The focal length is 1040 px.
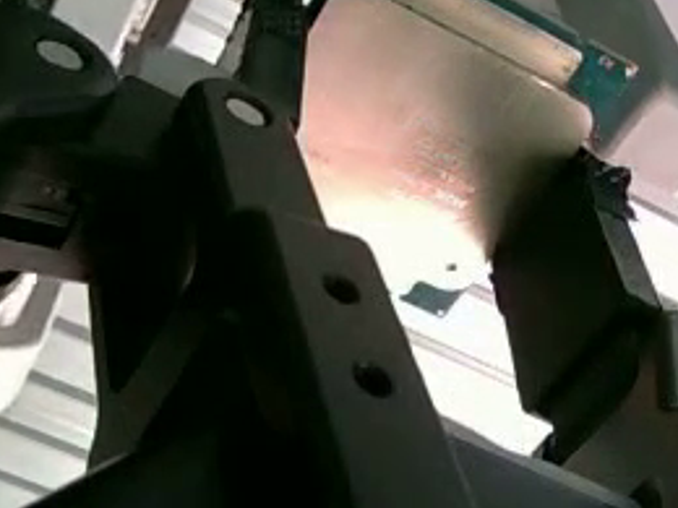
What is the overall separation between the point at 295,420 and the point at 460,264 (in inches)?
3.45

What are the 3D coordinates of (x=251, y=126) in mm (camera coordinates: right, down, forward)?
(-9, -13, 105)

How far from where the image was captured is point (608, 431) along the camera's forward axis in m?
0.11

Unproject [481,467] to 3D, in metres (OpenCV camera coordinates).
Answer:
(0.012, 0.017, 0.086)

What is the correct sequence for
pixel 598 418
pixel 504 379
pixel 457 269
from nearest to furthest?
pixel 598 418 → pixel 457 269 → pixel 504 379

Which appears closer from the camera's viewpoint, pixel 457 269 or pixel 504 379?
pixel 457 269

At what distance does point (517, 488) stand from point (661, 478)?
0.062ft

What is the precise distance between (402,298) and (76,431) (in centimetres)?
42.5

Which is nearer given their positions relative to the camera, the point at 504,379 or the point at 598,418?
the point at 598,418

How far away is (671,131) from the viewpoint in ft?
0.88

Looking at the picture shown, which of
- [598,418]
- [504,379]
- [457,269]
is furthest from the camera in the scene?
[504,379]

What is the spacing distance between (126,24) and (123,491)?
17.7 cm

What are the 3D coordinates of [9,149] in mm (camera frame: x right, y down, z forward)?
(-31, -10, 96)

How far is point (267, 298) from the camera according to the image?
0.08 meters

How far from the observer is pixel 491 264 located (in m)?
0.16

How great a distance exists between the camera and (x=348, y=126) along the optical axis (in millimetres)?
144

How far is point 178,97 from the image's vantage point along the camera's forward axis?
0.380 ft

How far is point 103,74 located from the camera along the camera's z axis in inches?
4.15

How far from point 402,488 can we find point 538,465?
0.077ft

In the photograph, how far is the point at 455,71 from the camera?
0.14m

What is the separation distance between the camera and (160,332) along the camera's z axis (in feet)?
0.32
